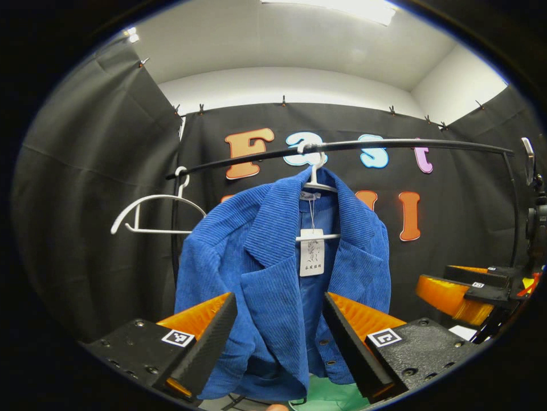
Depth to the surface at (164, 128), please. Report lengths in inches.
About 31.9 in
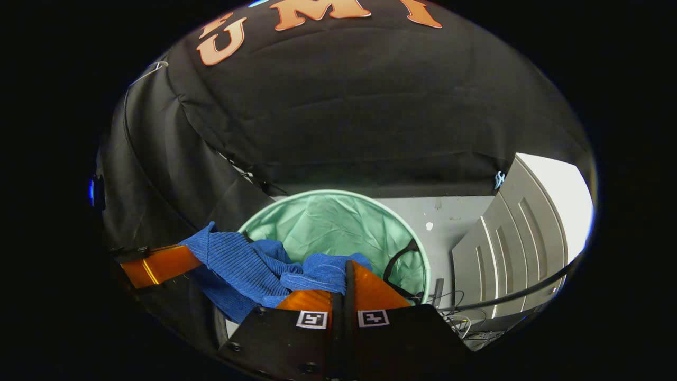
Depth to the grey floor near (454, 216), please. Report lengths in inches.
About 32.1 in
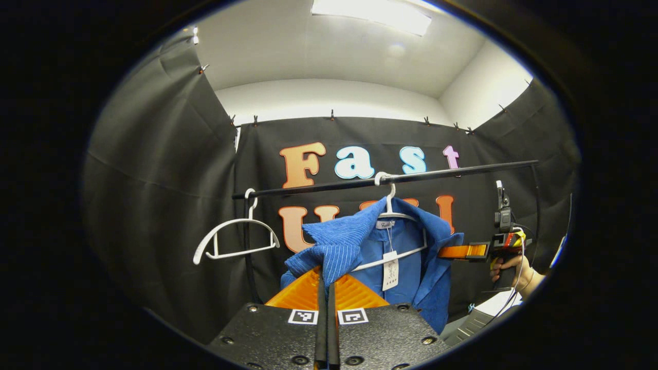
Depth to the paper tag near (390, 270), please. Report lengths in inches.
About 8.9 in
